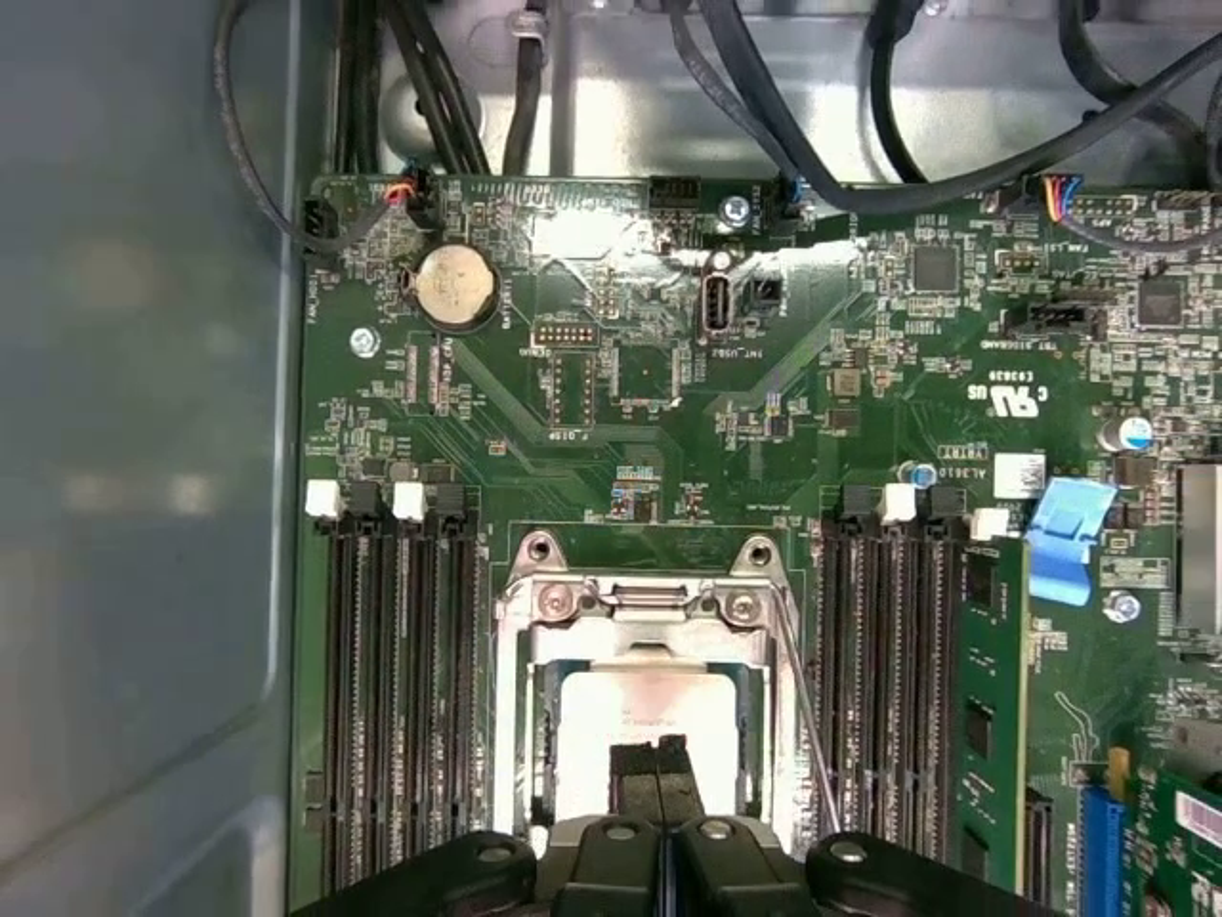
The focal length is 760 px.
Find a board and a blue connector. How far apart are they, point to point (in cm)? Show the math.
Board: at (884, 348), depth ≈ 19.3 cm
Blue connector: at (1062, 533), depth ≈ 18.7 cm
Gap in the image plane ≈ 6.3 cm
Depth gap = 19.3 − 18.7 = 0.6 cm
Distance = √(gap in the image plane² + depth gap²) = √(6.3² + 0.6²) = 6.3 cm
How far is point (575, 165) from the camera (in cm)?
21.0
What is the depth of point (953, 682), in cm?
18.4
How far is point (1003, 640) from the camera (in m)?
0.166
